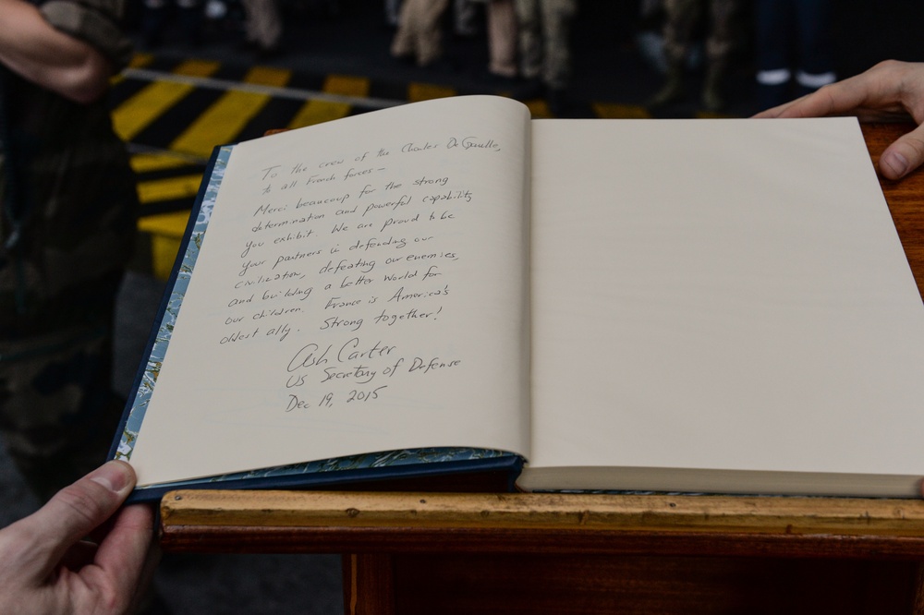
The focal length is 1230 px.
- width (the handwritten note): 21.2 cm
- distance camera to the handwritten note: 64.9 cm
